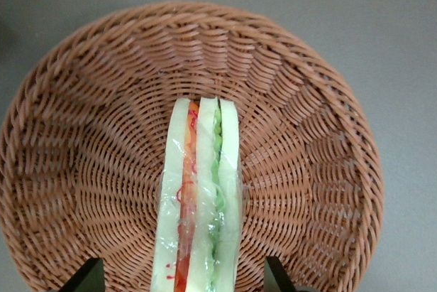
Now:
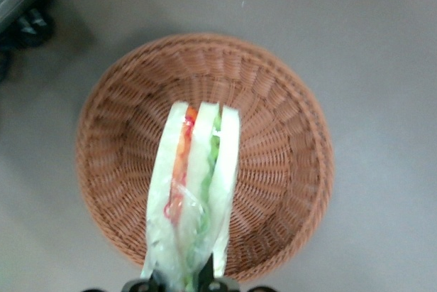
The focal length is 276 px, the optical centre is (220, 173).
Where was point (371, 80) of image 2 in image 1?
[408, 54]
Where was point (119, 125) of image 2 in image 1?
[63, 155]
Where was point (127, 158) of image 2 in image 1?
[81, 200]
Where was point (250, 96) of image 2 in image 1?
[245, 92]
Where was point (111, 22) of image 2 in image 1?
[37, 12]
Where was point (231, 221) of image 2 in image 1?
[239, 270]
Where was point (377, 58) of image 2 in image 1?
[414, 22]
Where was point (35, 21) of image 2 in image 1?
out of view
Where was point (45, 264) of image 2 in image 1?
out of view
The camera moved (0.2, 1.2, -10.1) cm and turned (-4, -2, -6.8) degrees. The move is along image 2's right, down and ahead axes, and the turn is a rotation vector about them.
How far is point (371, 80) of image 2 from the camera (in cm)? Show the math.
Match in image 1: (408, 54)
Lens distortion: small
Without the rotation = (408, 54) rotated by (4, 2, 6.8) degrees = (443, 52)
Parallax in x = 443 - 371 = 72 px
Pixels from centre = 443 - 220 = 223 px
Depth = (focal length * move right - pixels from centre * move ahead) / parallax = (276 * 0.2 - 223 * (-10.1)) / 72 = (55.2 - (-2252.3)) / 72 = 2307.5 / 72 = 32.0 cm
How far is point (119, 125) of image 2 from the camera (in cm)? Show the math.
Match in image 1: (63, 155)
Lens distortion: small
Without the rotation = (63, 155) rotated by (4, 2, 6.8) degrees = (78, 118)
Parallax in x = 78 - 119 = -41 px
Pixels from centre = 78 - 220 = -142 px
Depth = (focal length * move right - pixels from centre * move ahead) / parallax = (276 * 0.2 - (-142) * (-10.1)) / (-41) = (55.2 - 1434.2) / (-41) = -1379 / (-41) = 33.6 cm
